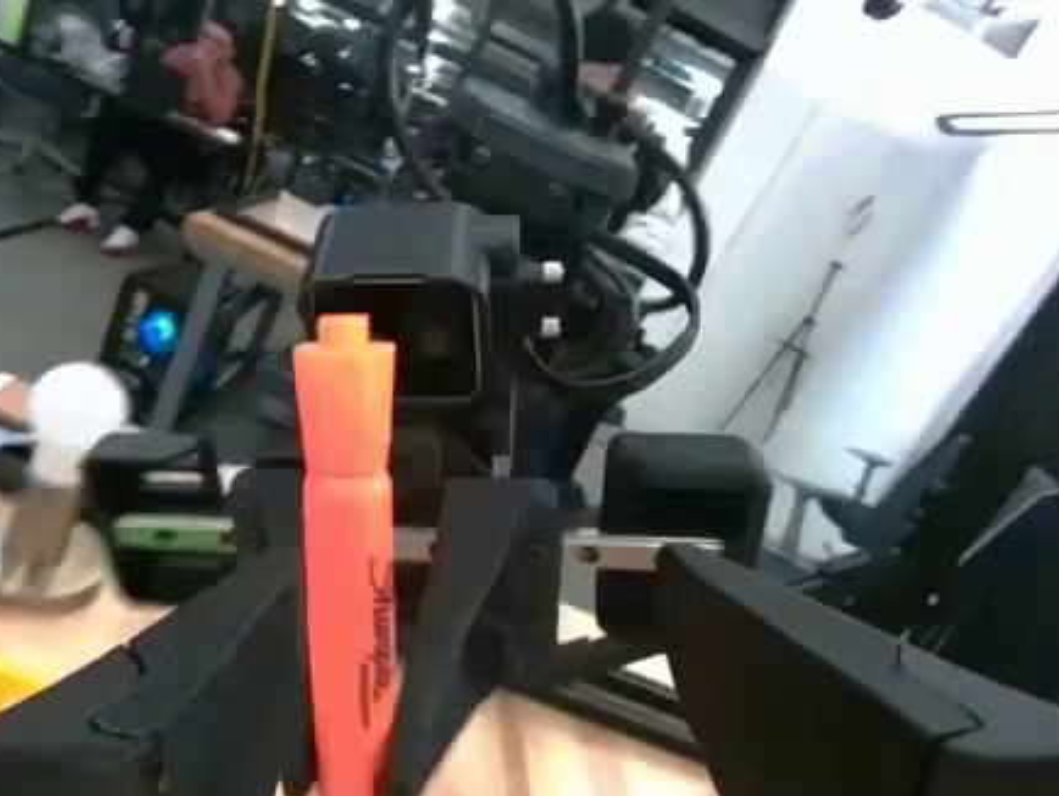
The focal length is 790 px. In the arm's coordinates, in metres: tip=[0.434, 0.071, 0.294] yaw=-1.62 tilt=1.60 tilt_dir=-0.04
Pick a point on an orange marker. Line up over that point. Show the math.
Orange marker: pixel (347, 562)
Going straight down, the gripper lands: below the picture
Offset right in the picture ~ -0.017 m
Offset up in the picture ~ 0.031 m
Picture right, in the arm's axes = (cos(yaw), sin(yaw)) = (cos(-1.62), sin(-1.62)) = (-0.049, -0.999)
Picture up, in the arm's axes = (-sin(yaw), cos(yaw)) = (0.999, -0.049)
Move = offset right * picture right + offset up * picture up = -0.017 * (-0.049, -0.999) + 0.031 * (0.999, -0.049) = (0.032, 0.015) m
Goal = tip + move = (0.434, 0.071) + (0.032, 0.015) = (0.466, 0.086) m
Length of the move = sqrt(0.032**2 + 0.015**2) = 0.035 m
Lined up before the move (within 0.02 m)? 0.035 >= 0.02, so no
